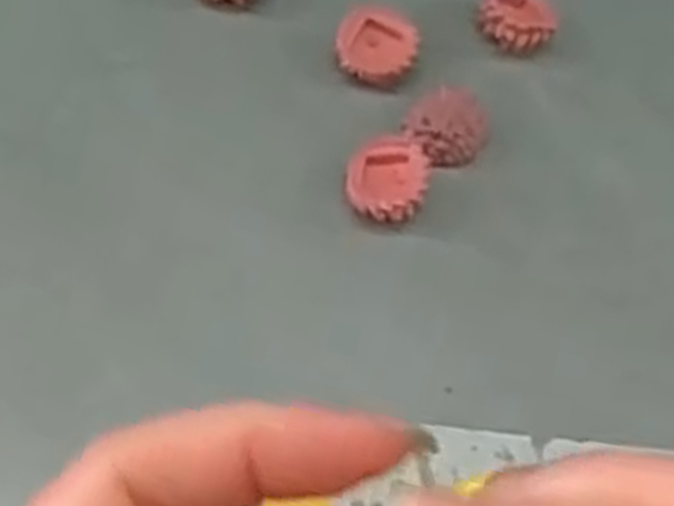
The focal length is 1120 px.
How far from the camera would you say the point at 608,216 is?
0.916 feet

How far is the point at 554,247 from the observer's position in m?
0.274

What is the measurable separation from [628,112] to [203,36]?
11.0 centimetres

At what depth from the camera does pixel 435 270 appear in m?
0.266

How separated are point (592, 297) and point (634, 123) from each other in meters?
0.052

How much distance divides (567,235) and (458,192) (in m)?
0.027

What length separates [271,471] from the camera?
169mm

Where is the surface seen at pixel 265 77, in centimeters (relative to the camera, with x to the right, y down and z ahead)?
(-1.8, -4.5, 28.8)

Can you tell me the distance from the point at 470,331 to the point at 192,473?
0.356ft

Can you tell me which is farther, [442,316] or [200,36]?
[200,36]

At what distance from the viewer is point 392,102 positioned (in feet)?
0.943

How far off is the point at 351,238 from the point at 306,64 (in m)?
0.052

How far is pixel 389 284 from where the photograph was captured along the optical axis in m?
0.263

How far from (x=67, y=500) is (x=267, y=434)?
1.24 inches

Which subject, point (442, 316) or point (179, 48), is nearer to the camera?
point (442, 316)

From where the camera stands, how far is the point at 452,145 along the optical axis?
27.6 cm

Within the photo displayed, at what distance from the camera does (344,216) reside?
0.270 m

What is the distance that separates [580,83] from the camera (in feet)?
0.973

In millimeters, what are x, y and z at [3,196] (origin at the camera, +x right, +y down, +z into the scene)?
(-79, -14, 261)

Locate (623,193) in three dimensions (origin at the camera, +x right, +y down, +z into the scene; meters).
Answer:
(0.069, -0.014, 0.283)
